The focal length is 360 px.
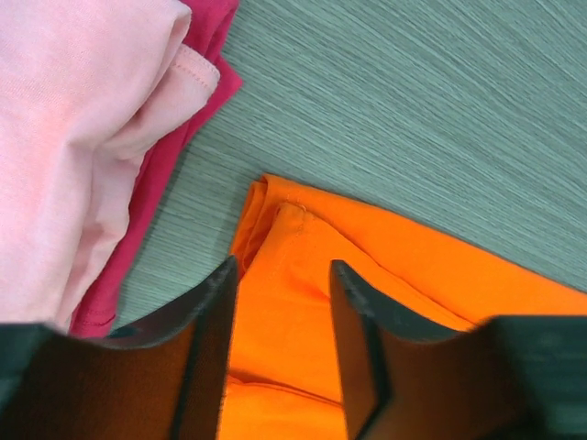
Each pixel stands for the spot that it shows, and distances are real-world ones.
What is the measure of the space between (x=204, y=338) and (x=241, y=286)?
4.77 inches

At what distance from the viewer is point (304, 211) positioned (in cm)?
20.1

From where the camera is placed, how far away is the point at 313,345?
23.6cm

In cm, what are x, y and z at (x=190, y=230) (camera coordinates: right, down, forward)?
(-5.9, 0.5, 20.3)

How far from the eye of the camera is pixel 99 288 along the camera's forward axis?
0.177 m

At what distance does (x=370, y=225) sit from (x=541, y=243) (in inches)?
6.10

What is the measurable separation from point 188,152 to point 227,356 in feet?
0.375

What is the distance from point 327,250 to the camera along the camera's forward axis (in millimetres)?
209

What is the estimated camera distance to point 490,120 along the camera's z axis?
0.794 feet

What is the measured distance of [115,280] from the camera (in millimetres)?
180

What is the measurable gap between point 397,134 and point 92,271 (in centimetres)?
18.6

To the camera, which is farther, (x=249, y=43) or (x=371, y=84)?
(x=371, y=84)

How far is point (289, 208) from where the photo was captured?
0.646 feet

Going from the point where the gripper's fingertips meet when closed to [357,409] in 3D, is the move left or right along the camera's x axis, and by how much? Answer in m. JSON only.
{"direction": "right", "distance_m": 0.020}

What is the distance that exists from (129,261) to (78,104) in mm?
80

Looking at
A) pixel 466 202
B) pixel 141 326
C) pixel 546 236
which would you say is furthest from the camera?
pixel 546 236

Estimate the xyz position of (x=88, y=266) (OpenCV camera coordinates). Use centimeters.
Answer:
(-9.4, 2.0, 16.2)

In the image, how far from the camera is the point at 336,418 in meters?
0.250

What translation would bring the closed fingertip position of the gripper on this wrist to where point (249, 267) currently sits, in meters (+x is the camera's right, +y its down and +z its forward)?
(-0.023, 0.008, 0.058)

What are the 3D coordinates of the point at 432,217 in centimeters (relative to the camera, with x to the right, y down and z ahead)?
(9.4, -0.3, 24.4)

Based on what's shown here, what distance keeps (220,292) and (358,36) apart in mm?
172

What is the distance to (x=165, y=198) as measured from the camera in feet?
0.642

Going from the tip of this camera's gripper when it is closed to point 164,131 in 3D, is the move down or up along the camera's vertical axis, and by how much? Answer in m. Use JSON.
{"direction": "up", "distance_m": 0.057}

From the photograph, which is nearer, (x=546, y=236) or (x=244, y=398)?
(x=244, y=398)

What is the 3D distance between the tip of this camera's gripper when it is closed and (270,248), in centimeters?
5.2

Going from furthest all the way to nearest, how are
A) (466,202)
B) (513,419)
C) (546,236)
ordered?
1. (546,236)
2. (466,202)
3. (513,419)
